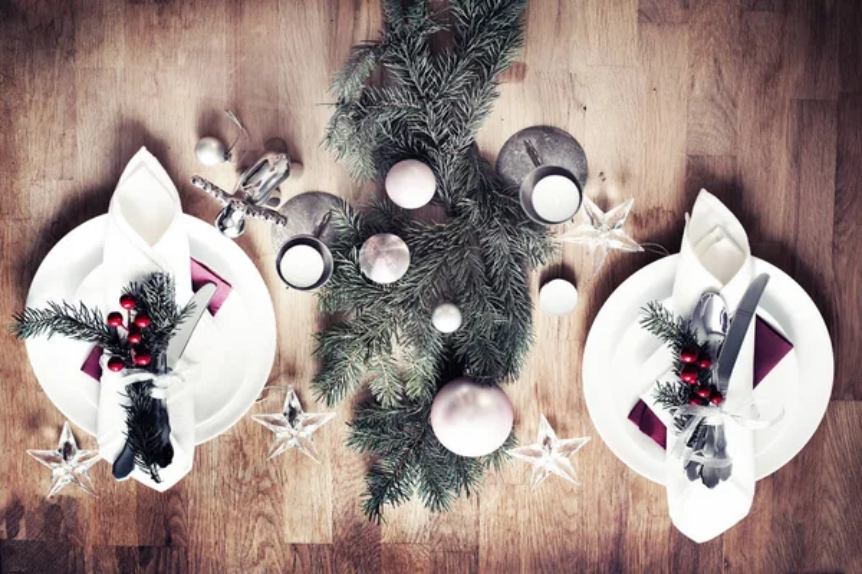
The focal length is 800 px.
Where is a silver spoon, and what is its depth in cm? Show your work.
Pixel: (711, 436)
Opposite edges: (710, 487), (711, 292)
Size in pixels = √((711 - 710)² + (487 - 292)²) = 195 px
Real size ≈ 19.8 cm
Depth = focal length × real size / size in pixels = 800 × 19.8 / 195 = 81.2 cm
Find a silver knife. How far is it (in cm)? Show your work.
Pixel: (165, 368)
Opposite edges: (121, 480), (207, 283)
Size in pixels = √((207 - 121)² + (480 - 283)²) = 215 px
Real size ≈ 21.2 cm
Depth = focal length × real size / size in pixels = 800 × 21.2 / 215 = 78.9 cm
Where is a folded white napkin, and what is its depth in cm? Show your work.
Pixel: (731, 279)
Opposite edges: (706, 540), (711, 195)
Size in pixels = √((711 - 706)² + (540 - 195)²) = 345 px
Real size ≈ 36.1 cm
Depth = focal length × real size / size in pixels = 800 × 36.1 / 345 = 83.7 cm
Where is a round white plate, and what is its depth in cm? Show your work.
Pixel: (232, 325)
Opposite edges: (28, 304), (275, 345)
Size in pixels = √((275 - 28)² + (345 - 304)²) = 250 px
Real size ≈ 27.1 cm
Depth = focal length × real size / size in pixels = 800 × 27.1 / 250 = 86.7 cm
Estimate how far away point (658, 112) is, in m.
0.900
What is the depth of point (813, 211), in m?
0.910
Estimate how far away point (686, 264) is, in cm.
82.5
